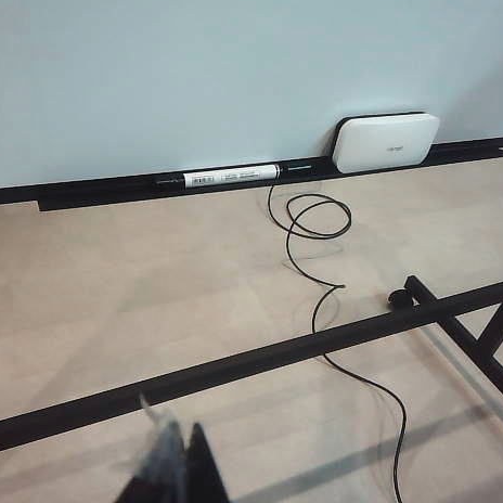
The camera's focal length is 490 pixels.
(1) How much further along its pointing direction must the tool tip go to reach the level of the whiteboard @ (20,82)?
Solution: 34.1 cm.
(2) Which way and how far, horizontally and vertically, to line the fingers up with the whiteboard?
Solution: Left: 16.2 cm, up: 0.1 cm.
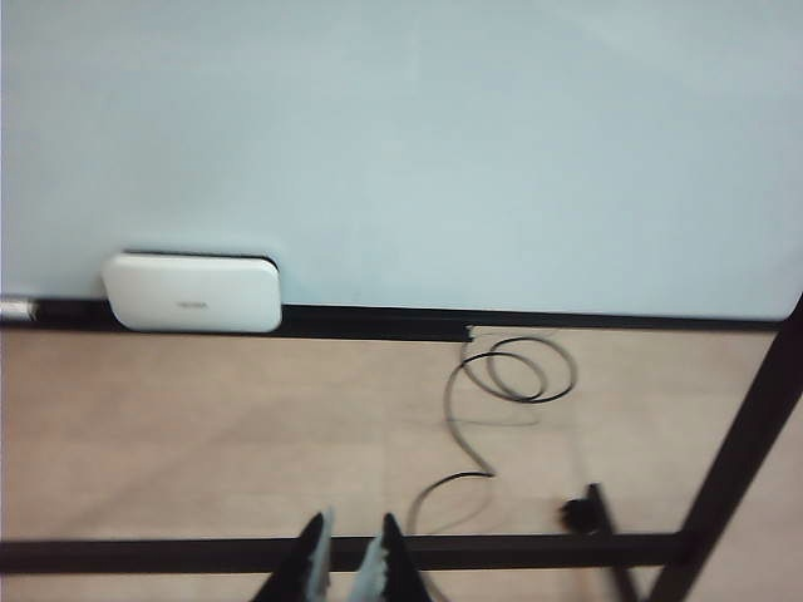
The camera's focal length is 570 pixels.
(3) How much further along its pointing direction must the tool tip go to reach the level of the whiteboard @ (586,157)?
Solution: 34.1 cm.
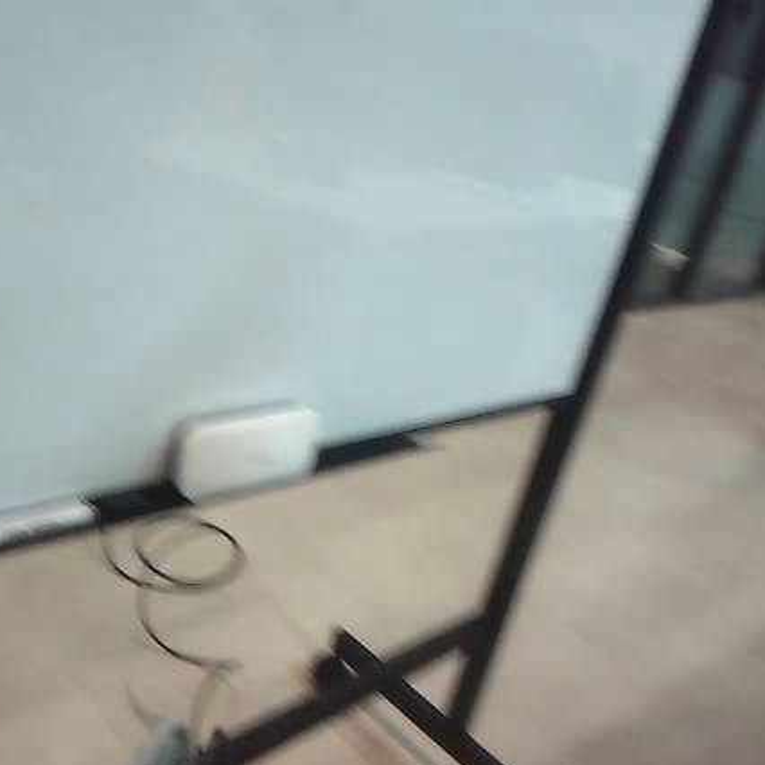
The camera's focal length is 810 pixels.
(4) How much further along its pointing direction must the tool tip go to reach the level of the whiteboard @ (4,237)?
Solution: 39.3 cm.
